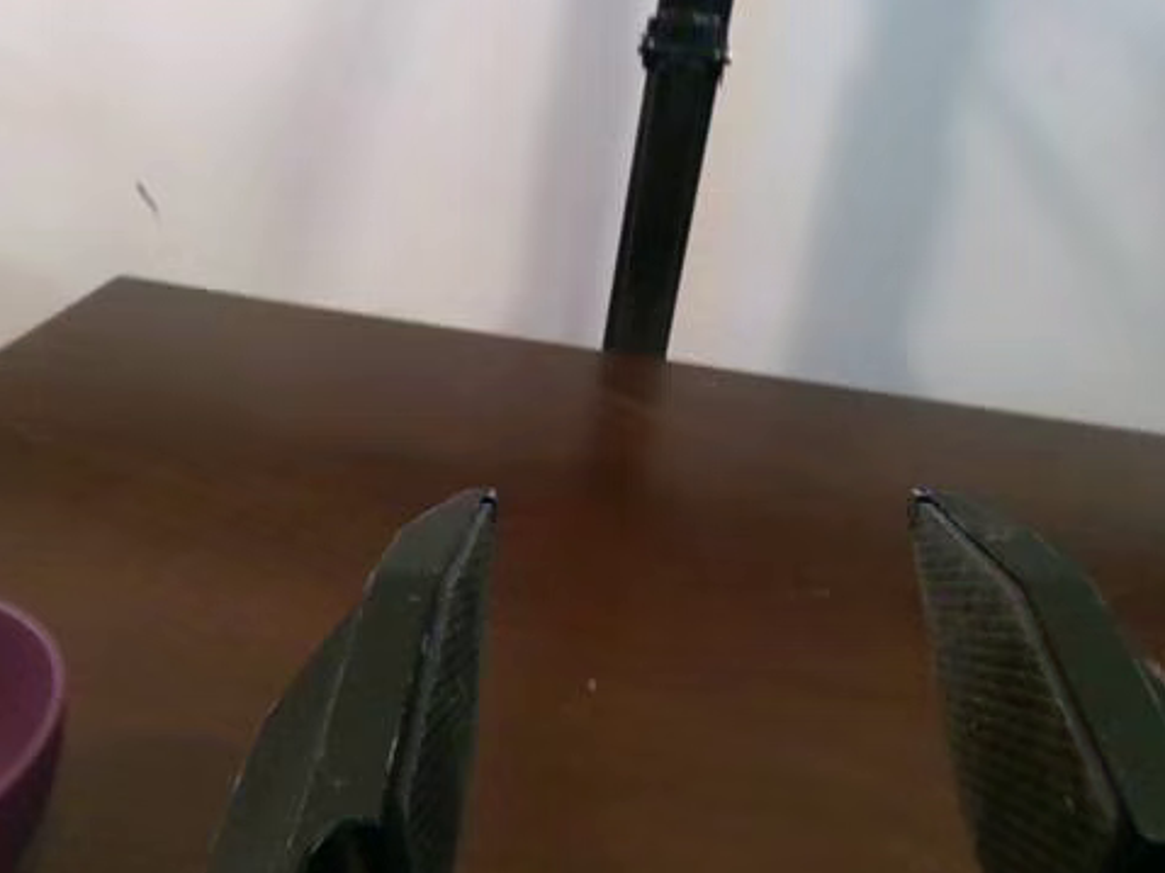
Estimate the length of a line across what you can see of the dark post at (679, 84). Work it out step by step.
Physical span ~ 4.1 cm
Endpoints: (647, 79), (714, 91)
Apparent span = sqrt((714 - 647)**2 + (91 - 79)**2) = 68 px
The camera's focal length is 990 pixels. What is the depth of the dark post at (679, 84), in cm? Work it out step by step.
Depth = focal length * physical span / apparent span = 990 * 4.1 / 68 = 59.7 cm
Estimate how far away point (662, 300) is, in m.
0.66
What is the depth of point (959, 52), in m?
0.68
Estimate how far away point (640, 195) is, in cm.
63.9
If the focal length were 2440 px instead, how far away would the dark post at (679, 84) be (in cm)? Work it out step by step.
Depth = focal length * physical span / apparent span = 2440 * 4.1 / 68 = 147.1 cm
